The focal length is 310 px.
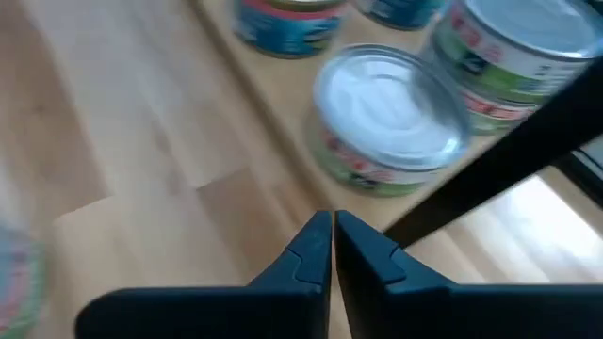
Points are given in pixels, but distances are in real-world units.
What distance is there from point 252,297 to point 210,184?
0.189 meters

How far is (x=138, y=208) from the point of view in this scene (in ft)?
0.641

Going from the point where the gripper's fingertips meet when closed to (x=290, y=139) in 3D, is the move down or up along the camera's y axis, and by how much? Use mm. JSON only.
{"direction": "up", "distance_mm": 38}

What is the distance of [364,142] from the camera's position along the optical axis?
153mm

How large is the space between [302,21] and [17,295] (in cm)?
22.5

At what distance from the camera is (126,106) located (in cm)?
23.2

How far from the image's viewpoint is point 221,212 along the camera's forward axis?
0.205m

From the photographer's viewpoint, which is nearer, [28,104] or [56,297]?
[56,297]

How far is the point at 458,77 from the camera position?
0.663 ft

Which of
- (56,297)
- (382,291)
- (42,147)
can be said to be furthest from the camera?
(42,147)

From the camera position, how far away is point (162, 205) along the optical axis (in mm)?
199

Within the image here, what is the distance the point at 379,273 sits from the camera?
0.205 feet

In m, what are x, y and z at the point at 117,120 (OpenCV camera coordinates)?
(-0.140, -0.037, 0.225)

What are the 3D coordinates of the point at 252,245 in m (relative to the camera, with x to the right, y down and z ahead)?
(-0.034, 0.049, 0.198)

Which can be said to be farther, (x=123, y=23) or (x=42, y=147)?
(x=123, y=23)

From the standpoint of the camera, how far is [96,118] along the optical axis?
0.222m

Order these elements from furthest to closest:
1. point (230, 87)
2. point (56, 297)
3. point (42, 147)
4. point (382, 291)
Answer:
1. point (230, 87)
2. point (42, 147)
3. point (56, 297)
4. point (382, 291)

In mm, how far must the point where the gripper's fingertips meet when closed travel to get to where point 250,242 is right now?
105

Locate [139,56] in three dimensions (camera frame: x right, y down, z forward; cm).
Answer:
(-14.2, -9.8, 26.0)

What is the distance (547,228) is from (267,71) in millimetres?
246

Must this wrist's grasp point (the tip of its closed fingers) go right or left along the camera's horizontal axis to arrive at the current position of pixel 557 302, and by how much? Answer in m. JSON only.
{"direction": "right", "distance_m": 0.019}

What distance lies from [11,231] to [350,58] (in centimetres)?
22.0

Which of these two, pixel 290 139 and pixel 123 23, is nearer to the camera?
pixel 290 139

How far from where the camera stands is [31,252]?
0.171 metres

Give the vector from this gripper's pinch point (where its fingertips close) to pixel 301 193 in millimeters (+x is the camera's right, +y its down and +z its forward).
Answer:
(-14, -1, 115)

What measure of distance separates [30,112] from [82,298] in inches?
5.56

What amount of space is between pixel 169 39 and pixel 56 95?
10.3 centimetres
